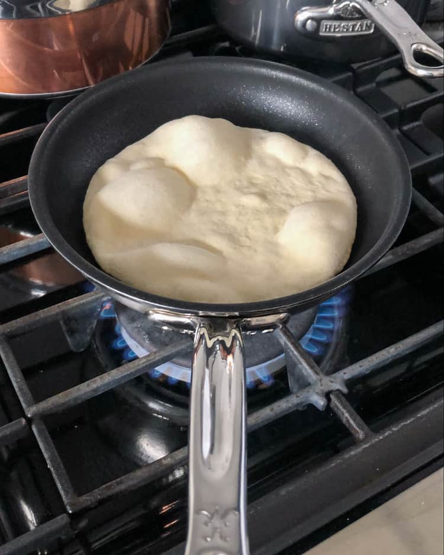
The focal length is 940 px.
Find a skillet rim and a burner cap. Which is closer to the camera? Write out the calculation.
Skillet rim: at (214, 308), depth ≈ 47.7 cm
Burner cap: at (169, 336), depth ≈ 57.5 cm
Depths: 47.7 < 57.5
Closer to the camera: skillet rim
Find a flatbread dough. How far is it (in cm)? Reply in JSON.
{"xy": [218, 212], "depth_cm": 57.5}
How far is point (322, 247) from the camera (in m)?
0.550
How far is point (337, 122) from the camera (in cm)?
62.2
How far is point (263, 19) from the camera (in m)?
0.653
